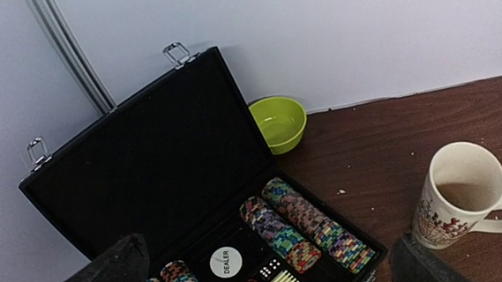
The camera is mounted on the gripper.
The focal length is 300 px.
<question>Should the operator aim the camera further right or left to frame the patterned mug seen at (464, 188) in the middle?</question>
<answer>Right.</answer>
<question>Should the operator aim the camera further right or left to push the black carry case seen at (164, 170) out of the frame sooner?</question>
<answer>Right.</answer>
